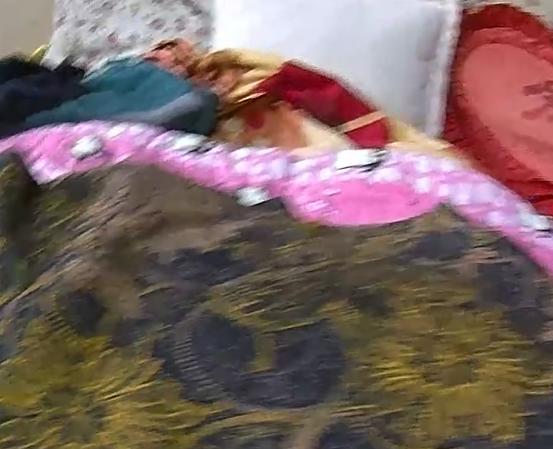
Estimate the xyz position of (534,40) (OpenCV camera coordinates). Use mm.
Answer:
(437, -347, 691)

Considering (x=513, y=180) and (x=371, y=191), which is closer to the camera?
(x=371, y=191)

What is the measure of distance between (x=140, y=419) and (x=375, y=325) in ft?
0.38

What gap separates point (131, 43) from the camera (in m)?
0.82

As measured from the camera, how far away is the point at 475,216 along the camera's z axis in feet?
1.32

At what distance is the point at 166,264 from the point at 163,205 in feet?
0.17

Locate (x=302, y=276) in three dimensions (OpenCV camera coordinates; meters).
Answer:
(0.013, 0.027, 0.239)

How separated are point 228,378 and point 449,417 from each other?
98mm

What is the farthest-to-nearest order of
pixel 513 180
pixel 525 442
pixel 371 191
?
pixel 513 180, pixel 371 191, pixel 525 442

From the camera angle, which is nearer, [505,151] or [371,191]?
[371,191]

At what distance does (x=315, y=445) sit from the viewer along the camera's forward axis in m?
0.17

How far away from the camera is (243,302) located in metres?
0.23

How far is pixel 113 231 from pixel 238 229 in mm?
75

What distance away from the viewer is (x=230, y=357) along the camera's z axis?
202 millimetres

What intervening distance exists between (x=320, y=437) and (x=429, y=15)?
703 mm

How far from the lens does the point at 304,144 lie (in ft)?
1.90

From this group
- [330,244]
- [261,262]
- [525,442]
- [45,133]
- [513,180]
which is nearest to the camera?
[525,442]

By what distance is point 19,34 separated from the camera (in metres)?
1.20

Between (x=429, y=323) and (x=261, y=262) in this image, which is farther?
(x=261, y=262)

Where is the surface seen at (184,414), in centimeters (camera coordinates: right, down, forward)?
(-3.9, 7.8, 18.1)

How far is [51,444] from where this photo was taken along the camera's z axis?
16.7 cm

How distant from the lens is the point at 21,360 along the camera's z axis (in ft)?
0.63

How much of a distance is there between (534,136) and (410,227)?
0.43 m
